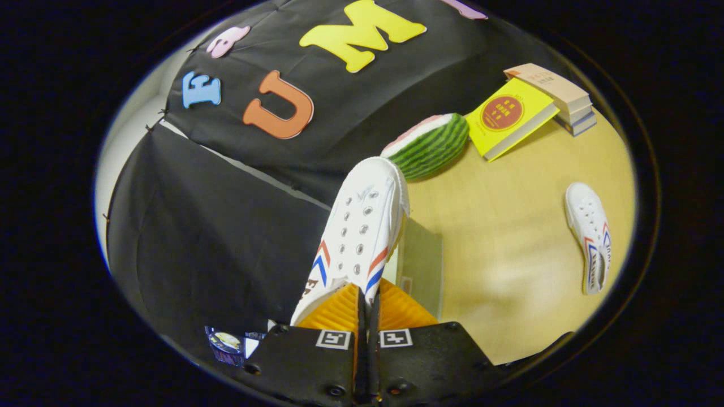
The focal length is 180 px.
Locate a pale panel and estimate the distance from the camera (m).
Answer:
(421, 266), 0.269 m

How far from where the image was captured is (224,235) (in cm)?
68.3

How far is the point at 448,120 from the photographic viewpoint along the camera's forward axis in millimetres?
384

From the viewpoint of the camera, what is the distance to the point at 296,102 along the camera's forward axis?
0.552 meters

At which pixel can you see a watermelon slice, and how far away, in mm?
(432, 145), 403 mm

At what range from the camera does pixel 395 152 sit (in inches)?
17.75

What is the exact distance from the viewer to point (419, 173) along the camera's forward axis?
1.579ft

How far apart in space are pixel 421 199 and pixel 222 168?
3.182 ft

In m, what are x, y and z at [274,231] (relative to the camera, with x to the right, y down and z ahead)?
(-0.495, 0.160, 0.878)

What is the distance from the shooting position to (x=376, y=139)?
0.691 m

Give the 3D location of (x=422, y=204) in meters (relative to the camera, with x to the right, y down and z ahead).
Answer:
(0.152, -0.002, 0.482)

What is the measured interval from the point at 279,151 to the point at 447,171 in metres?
0.730

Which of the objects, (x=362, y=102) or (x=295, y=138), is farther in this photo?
(x=295, y=138)

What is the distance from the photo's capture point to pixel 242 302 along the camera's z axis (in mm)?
633

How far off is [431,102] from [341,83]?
32.7 centimetres

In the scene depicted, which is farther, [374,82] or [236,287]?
[236,287]

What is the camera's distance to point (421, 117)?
0.584 m

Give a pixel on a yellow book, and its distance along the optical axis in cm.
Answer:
[507,118], 28.1 cm

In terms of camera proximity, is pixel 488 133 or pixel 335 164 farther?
pixel 335 164

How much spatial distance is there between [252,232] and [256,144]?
0.503m

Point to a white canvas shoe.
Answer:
(362, 226)
